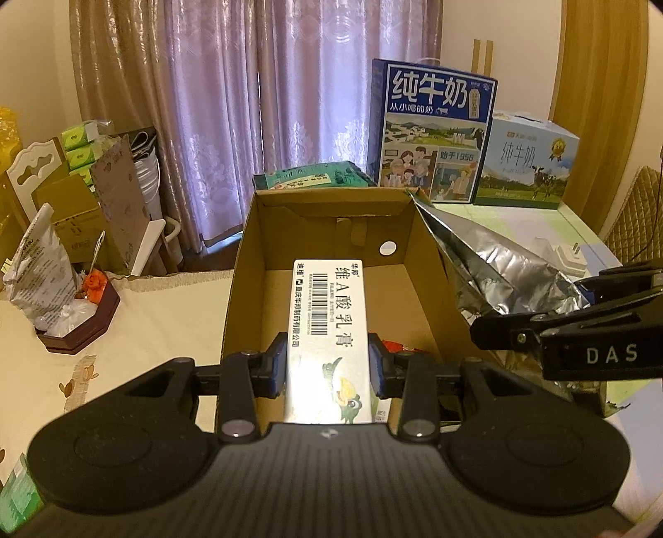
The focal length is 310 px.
Nearer to camera: the point at (216, 81), or the point at (101, 260)? Answer: point at (101, 260)
distance the point at (163, 238) and the point at (216, 81)
(Unit: cm) Leave out the unit. Answer: 75.7
Can you estimate how far the point at (101, 260) is from the point at (265, 506)? (Unit: cm) Leave out the unit. Answer: 106.2
Report the depth value at the point at (239, 307). (Unit: cm) Leave out the unit. Answer: 24.7
Quick one: depth of the point at (88, 157)? (Unit: cm) Leave out the unit. Answer: 85.1
